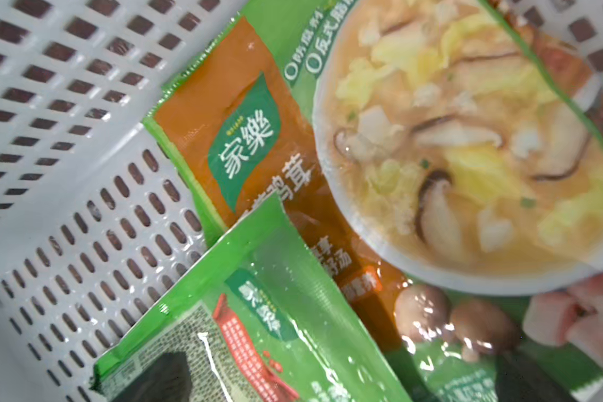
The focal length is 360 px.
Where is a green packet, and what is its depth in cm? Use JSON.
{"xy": [372, 101], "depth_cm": 11.3}
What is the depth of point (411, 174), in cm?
10.6
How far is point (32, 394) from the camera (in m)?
0.185
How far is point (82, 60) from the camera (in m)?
0.122
